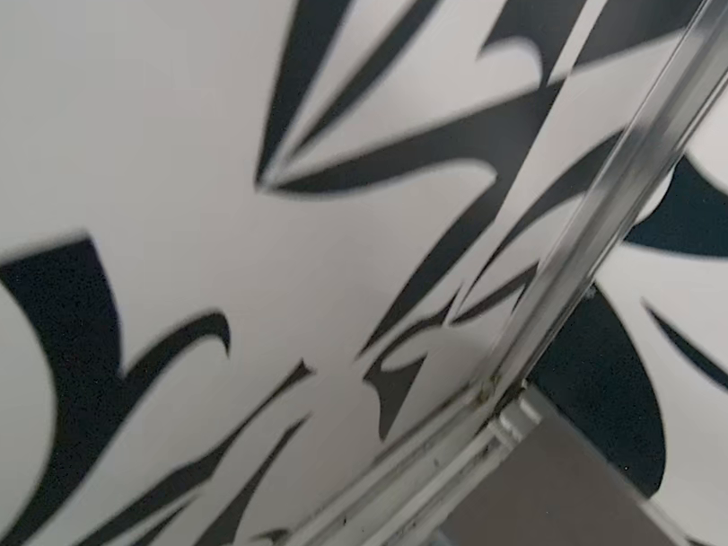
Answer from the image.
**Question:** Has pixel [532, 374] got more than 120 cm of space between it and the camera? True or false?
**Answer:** false

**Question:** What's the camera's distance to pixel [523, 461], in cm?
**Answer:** 46.8 cm

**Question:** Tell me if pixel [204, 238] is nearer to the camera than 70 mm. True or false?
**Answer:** false

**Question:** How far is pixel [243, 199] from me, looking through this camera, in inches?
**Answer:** 6.6 in

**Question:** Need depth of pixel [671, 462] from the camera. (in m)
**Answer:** 0.483 m

